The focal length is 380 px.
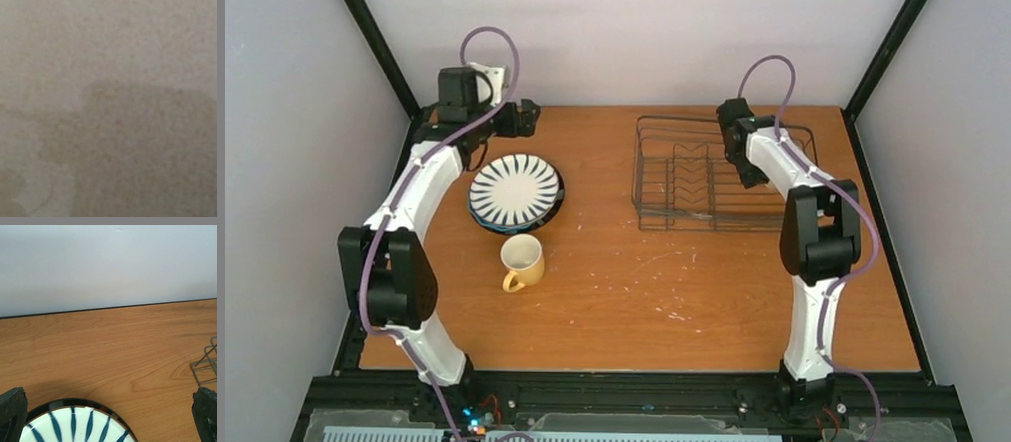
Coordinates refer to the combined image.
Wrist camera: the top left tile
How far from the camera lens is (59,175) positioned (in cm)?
5.9

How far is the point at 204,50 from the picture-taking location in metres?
0.060

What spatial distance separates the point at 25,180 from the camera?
0.197ft

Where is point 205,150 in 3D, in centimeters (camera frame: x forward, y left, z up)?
(5.9, -1.5, -0.7)

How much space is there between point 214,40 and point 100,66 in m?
0.019

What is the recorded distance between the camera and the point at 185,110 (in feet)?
0.194

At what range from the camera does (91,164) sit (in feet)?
0.194

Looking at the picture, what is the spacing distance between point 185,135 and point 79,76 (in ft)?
0.061

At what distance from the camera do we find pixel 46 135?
0.060 metres

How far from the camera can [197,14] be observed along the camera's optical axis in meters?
0.061

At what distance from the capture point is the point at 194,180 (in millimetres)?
59

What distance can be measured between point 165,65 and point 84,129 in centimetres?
1.6

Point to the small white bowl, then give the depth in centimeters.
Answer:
(161,151), 5.9 centimeters

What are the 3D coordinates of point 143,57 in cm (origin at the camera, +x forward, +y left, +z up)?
(6.0, -0.6, 0.8)
